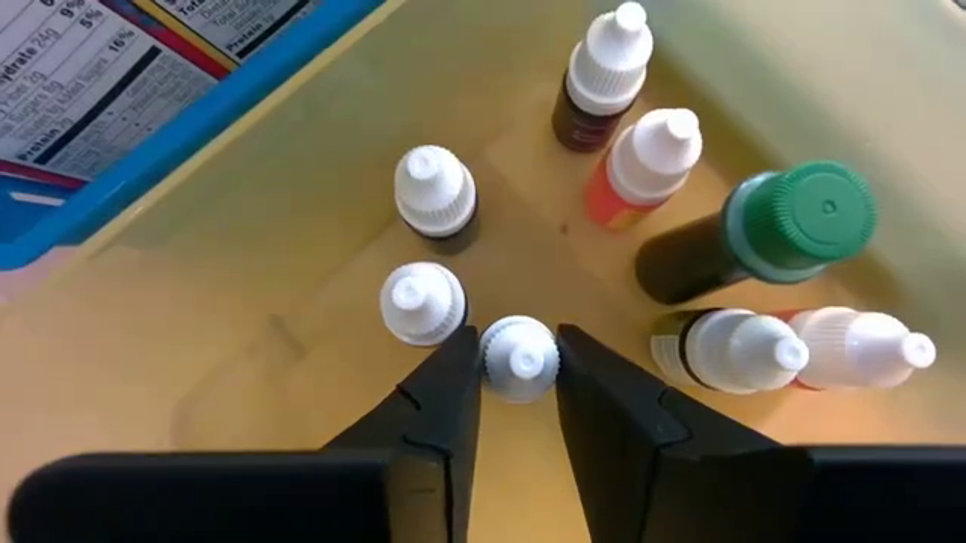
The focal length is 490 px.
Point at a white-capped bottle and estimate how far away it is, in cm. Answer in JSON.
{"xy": [732, 352], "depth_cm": 9.6}
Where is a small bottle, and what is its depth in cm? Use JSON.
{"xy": [793, 225], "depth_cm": 7.3}
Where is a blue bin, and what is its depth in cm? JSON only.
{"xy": [41, 227], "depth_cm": 8.2}
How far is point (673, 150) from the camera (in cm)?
9.7
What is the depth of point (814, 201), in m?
0.07
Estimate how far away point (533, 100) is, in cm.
13.8
